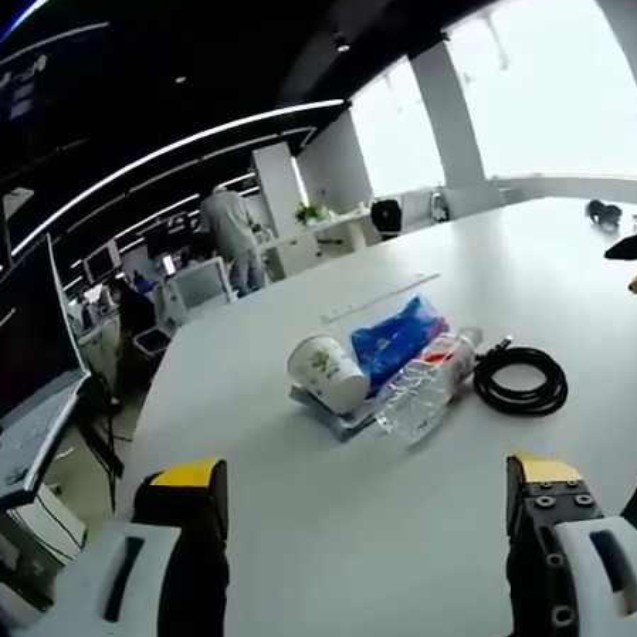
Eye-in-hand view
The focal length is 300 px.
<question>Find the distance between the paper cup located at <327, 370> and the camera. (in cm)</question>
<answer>32.1 centimeters</answer>
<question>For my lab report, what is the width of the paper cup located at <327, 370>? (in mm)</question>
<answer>60 millimeters</answer>
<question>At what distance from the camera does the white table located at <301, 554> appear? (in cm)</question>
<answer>19.4 centimeters</answer>
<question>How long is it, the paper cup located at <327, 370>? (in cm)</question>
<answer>10.0 centimeters</answer>
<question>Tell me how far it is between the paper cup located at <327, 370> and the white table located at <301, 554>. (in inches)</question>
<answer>7.4 inches</answer>
